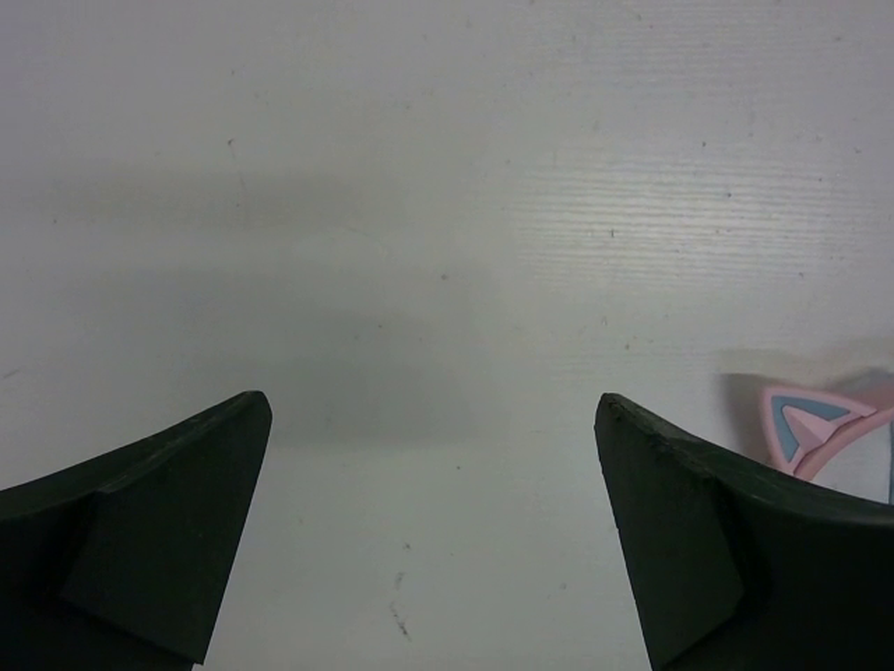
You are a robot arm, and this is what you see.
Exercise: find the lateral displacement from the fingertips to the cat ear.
right: 17.7 cm
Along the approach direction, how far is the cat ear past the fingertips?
~5.1 cm
